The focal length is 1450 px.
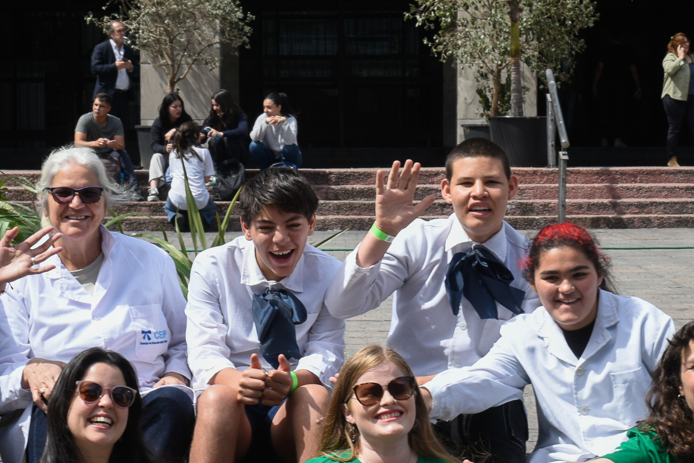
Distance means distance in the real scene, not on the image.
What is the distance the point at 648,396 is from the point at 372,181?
12.2 meters

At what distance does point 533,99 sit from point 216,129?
392cm

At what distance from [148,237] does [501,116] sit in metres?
10.4

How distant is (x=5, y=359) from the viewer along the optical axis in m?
4.51

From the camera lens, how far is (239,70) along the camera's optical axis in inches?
832

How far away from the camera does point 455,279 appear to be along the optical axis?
4.53 metres

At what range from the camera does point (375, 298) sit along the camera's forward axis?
15.2 feet

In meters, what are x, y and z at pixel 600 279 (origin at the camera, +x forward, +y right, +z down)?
(4.16, 0.73, 0.14)

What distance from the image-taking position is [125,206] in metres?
13.6

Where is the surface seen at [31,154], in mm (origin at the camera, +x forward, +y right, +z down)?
(20956, -4425, -1064)

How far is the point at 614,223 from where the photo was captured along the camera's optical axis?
14.0 meters

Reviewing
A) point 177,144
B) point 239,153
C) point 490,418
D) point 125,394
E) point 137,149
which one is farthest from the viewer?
point 137,149

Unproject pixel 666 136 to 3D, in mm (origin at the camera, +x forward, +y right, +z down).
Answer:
(20037, 4455, -1336)

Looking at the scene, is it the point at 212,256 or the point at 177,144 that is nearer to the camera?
the point at 212,256

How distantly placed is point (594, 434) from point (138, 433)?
1.25m

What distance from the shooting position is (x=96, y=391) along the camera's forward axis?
3.62 m

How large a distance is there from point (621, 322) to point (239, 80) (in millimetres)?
17400

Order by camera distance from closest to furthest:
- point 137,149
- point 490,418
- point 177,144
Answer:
point 490,418
point 177,144
point 137,149

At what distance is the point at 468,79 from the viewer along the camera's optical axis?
17.5 meters

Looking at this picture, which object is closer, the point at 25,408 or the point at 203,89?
the point at 25,408

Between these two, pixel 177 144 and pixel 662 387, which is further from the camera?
pixel 177 144

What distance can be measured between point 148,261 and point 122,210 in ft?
27.5

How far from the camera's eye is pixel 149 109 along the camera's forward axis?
17.6 m
